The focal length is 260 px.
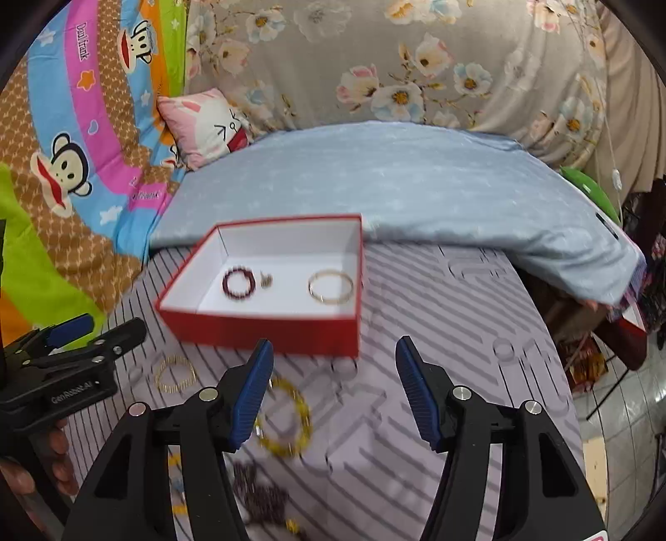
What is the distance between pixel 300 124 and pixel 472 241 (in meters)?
0.949

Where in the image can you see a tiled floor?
[616, 416]

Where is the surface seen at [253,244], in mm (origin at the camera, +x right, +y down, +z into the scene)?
(-126, -56, 386)

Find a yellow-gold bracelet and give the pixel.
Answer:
[285,420]

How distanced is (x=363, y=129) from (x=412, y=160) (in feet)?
1.305

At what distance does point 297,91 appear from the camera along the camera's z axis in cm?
85.6

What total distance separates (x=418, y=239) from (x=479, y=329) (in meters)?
0.174

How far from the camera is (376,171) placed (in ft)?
1.846

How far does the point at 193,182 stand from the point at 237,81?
58.2 centimetres

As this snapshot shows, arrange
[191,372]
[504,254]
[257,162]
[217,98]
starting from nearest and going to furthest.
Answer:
[191,372] → [504,254] → [257,162] → [217,98]

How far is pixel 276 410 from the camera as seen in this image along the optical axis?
0.215 meters

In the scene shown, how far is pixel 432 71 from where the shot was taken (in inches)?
27.82

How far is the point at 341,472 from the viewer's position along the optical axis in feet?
0.553

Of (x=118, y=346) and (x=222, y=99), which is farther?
(x=222, y=99)

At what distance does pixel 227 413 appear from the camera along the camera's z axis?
68 mm

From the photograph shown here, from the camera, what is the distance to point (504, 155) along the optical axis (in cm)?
73.5

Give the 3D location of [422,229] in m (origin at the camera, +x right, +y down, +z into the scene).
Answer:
(0.134, -0.077, 0.371)

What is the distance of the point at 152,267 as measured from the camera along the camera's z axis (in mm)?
414
